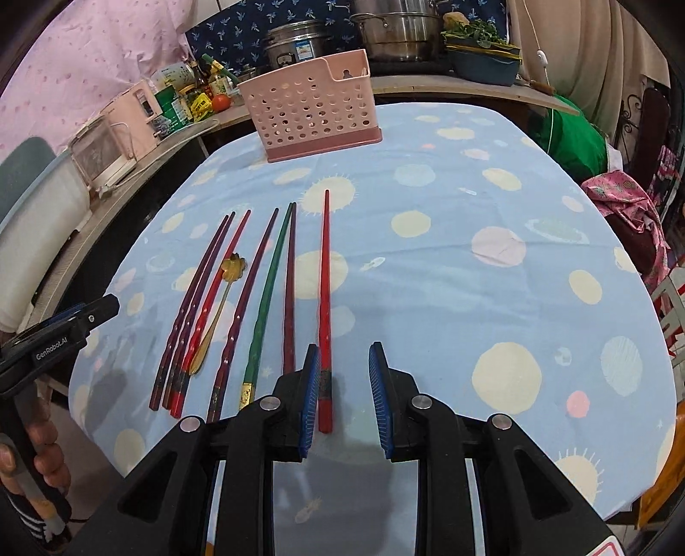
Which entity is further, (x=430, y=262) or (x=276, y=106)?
(x=276, y=106)

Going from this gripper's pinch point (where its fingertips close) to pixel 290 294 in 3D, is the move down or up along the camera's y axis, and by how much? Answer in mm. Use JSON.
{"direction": "up", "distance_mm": 31}

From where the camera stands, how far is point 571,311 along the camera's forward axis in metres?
0.141

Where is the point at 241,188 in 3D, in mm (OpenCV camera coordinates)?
(-149, -144, 347)

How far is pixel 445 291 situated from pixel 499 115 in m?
0.485

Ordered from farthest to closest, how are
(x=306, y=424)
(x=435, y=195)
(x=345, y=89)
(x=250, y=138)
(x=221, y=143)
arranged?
(x=221, y=143) > (x=250, y=138) > (x=345, y=89) > (x=435, y=195) > (x=306, y=424)

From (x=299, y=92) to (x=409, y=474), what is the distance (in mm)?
418

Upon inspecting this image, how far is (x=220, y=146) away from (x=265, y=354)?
85.0 cm

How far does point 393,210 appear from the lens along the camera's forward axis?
24.1cm

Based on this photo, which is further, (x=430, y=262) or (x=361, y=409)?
(x=430, y=262)

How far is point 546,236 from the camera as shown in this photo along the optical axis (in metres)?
0.184

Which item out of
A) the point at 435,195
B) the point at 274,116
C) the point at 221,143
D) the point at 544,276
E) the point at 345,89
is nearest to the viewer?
the point at 544,276

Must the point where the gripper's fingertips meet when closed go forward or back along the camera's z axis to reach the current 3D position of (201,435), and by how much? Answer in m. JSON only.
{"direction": "back", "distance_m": 0.069}

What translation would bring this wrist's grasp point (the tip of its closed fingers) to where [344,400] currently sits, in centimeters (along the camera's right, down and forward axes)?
(-0.1, 3.1, 1.9)

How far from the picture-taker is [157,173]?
0.539 metres

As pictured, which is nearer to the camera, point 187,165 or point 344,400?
point 344,400

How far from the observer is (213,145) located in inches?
27.90

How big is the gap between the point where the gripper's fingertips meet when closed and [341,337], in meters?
0.046

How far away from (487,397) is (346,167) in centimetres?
29.2

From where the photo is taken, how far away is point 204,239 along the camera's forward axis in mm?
290

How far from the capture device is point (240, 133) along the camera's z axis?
666 mm

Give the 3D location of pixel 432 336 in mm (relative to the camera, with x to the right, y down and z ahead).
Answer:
(56, 31, 160)

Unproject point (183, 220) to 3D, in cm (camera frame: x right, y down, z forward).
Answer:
(-24.4, -10.2, 33.9)

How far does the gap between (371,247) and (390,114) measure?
0.370 meters

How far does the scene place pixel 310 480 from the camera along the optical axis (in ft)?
0.396

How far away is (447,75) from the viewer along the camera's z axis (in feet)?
1.903

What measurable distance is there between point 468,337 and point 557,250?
0.409 feet
